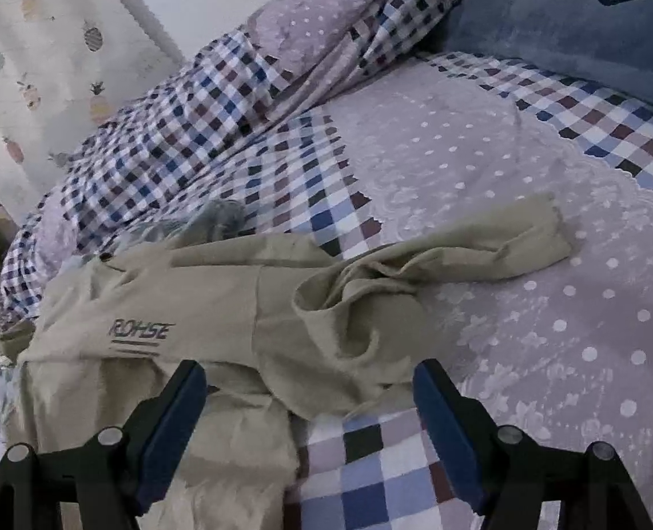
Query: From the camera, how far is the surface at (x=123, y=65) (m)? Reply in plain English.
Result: From the viewpoint of this photo, the surface at (x=123, y=65) is 0.924 meters away.
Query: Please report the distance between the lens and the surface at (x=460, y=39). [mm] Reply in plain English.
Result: Seen from the camera, the surface at (x=460, y=39) lies at a depth of 615 millimeters.
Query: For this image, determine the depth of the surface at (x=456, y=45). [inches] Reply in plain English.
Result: Relative to the camera, the surface at (x=456, y=45) sits at a depth of 25.0 inches.
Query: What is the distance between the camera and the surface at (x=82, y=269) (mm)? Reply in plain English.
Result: Seen from the camera, the surface at (x=82, y=269) lies at a depth of 442 millimeters.
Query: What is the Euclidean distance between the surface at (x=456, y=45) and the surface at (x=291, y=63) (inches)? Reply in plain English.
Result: The Euclidean distance from the surface at (x=456, y=45) to the surface at (x=291, y=63) measures 14.6 inches.
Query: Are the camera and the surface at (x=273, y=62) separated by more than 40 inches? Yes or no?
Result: no
